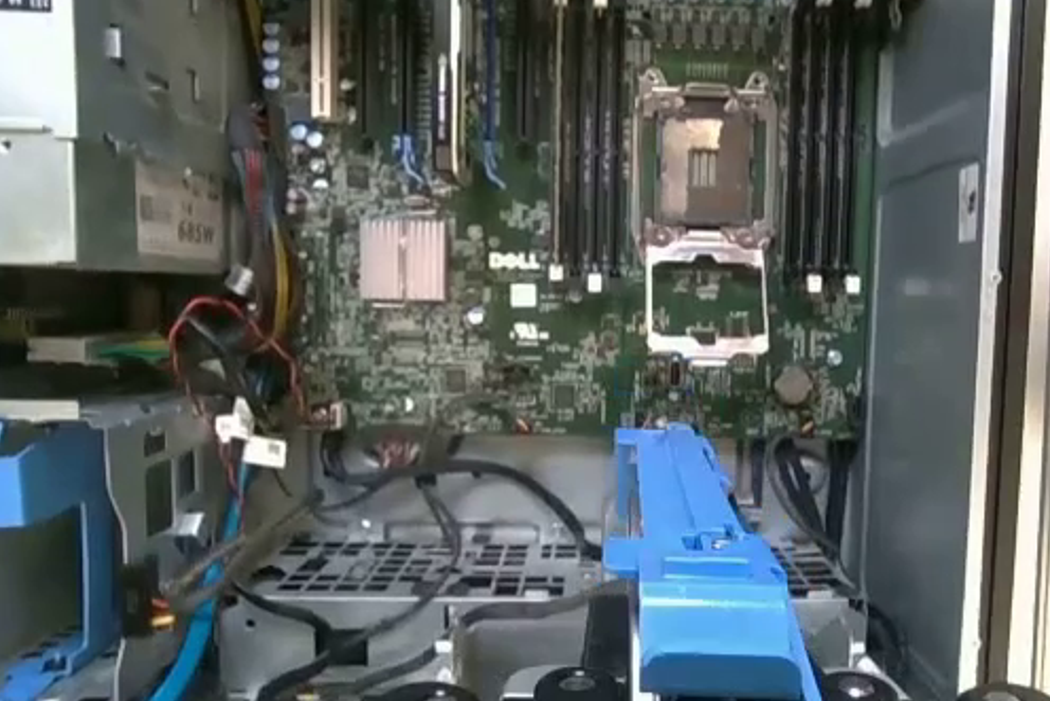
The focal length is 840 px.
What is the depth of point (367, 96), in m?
0.443
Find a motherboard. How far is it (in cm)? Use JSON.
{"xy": [572, 98], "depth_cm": 44.6}
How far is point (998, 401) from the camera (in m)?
0.325
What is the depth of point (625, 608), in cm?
14.3
